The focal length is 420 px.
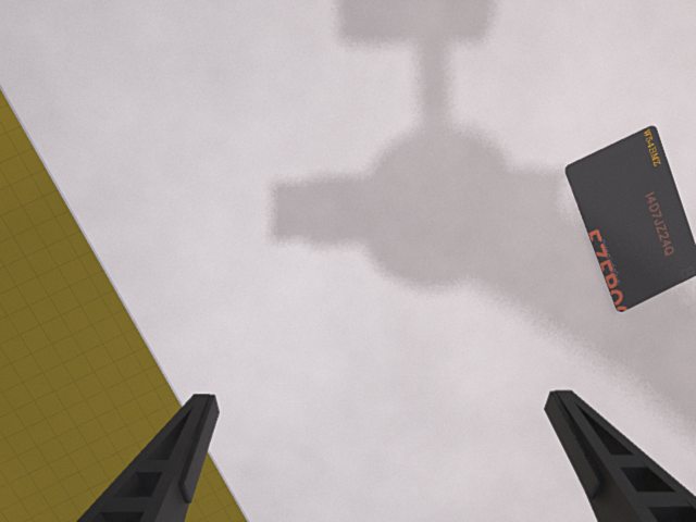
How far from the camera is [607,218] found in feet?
0.721

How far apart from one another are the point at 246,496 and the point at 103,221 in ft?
0.510

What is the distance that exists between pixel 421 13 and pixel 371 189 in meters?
0.087

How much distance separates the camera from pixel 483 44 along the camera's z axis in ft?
0.670

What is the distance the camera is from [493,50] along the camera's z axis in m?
0.205

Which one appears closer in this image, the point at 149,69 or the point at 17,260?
the point at 149,69

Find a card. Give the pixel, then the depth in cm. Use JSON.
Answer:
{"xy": [634, 218], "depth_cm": 22.1}

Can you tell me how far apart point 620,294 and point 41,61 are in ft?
1.002

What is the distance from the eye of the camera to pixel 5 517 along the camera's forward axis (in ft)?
2.933

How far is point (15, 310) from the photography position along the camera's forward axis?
85.1cm

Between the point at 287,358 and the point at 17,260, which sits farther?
the point at 17,260

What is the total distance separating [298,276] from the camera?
0.208 meters

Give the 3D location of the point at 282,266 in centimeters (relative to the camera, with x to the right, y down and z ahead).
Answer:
(-3.3, 0.3, 20.6)

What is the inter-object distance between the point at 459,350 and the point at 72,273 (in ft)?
2.917

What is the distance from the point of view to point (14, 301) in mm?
849

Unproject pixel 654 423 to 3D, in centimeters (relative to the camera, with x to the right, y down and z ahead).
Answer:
(17.4, 9.2, 23.7)

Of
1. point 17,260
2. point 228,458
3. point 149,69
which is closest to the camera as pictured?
point 149,69

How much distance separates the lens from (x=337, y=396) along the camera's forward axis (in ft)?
0.710
